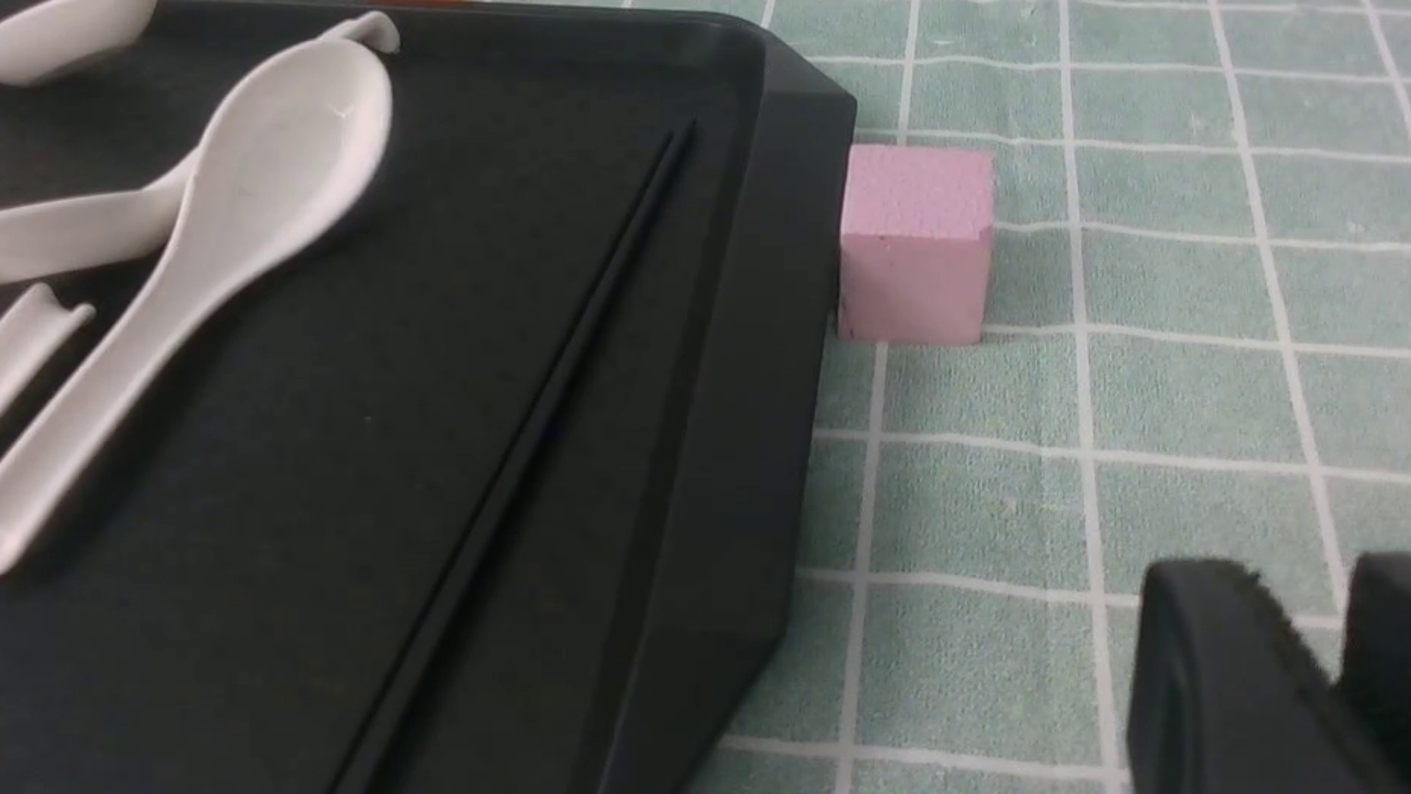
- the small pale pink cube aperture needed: 3.3 cm
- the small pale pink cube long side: 4.7 cm
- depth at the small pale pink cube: 31.5 cm
